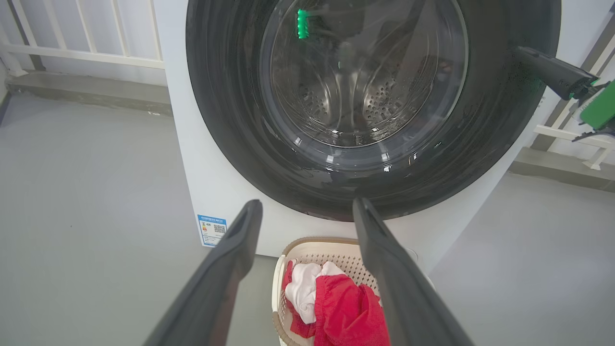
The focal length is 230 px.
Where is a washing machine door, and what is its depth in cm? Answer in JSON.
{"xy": [231, 119], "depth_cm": 36.7}
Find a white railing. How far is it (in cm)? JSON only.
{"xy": [73, 54], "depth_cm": 119.2}
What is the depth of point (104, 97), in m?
1.213
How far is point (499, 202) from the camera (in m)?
1.011
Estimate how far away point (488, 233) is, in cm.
83.3
